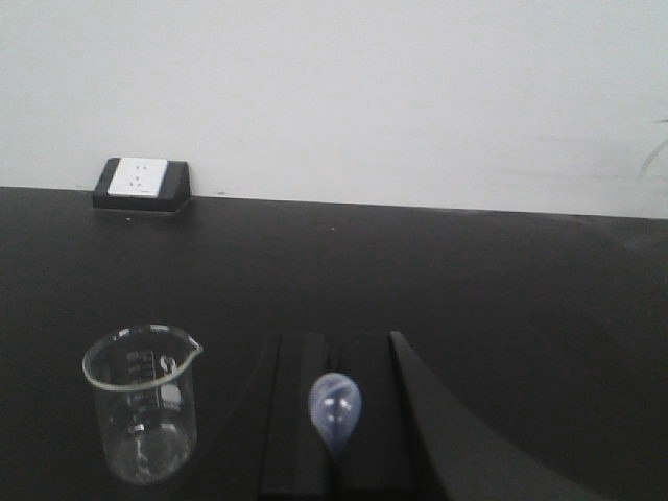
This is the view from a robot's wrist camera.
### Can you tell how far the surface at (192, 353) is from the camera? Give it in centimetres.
Roughly 37.9 centimetres from the viewpoint.

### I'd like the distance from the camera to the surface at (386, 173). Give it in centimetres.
91.7 centimetres, roughly.

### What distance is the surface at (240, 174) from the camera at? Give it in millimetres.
Approximately 934 millimetres.

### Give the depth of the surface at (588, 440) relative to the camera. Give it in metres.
Roughly 0.434 metres.

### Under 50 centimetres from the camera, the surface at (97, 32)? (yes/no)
no

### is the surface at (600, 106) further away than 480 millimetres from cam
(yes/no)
yes

